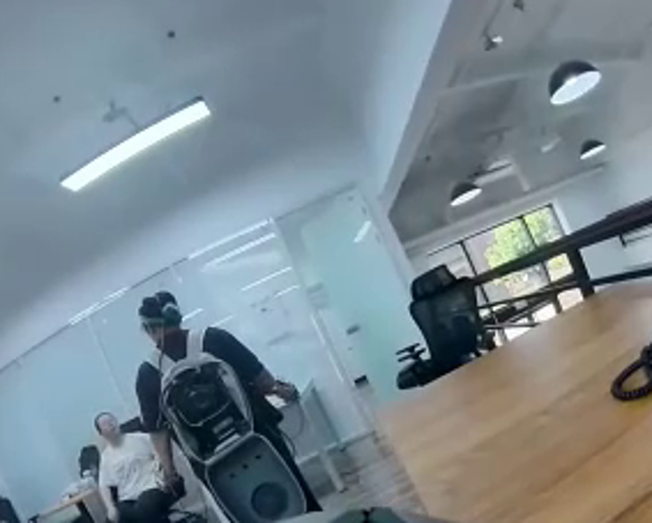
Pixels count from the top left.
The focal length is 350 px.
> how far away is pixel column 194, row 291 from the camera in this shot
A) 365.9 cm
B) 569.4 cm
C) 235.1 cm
A
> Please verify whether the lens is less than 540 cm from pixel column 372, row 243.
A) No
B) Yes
B
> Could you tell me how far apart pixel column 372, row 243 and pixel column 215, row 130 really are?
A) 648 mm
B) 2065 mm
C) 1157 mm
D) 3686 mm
B
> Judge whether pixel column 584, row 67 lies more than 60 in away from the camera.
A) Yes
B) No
A
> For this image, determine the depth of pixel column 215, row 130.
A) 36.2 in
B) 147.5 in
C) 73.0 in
B
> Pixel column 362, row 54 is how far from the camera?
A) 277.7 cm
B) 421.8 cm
A
